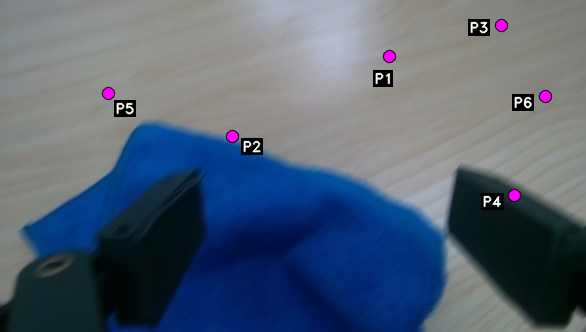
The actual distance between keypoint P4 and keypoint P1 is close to 0.193 m.
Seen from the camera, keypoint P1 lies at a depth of 0.241 m.
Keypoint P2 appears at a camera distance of 0.195 m.
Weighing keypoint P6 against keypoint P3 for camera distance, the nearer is keypoint P6.
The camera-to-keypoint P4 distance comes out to 0.076 m.
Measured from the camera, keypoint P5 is 0.217 m away.
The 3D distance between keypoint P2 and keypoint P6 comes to 0.226 m.
